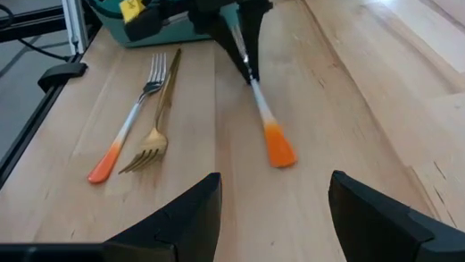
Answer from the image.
Prompt: Where does the orange-handled fork at (x=99, y=174) sit, left or right, with respect to the gripper?
Response: left

Prompt: Give the along-axis distance from the fingertip plane to the gold fork at (x=153, y=145). (in cm) Leave out the unit.
Response: 14.4

Prompt: Work out how far left or right the gold fork at (x=153, y=145) is from the claw. (in cm) Leave out the unit. Use signs: + is right.
Response: -10.0

